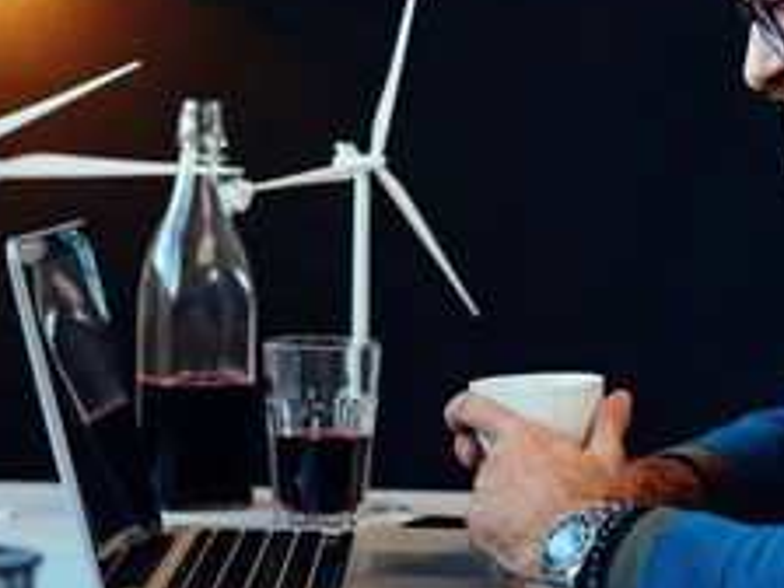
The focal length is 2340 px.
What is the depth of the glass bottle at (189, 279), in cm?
200.4
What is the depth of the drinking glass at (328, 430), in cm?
185.3
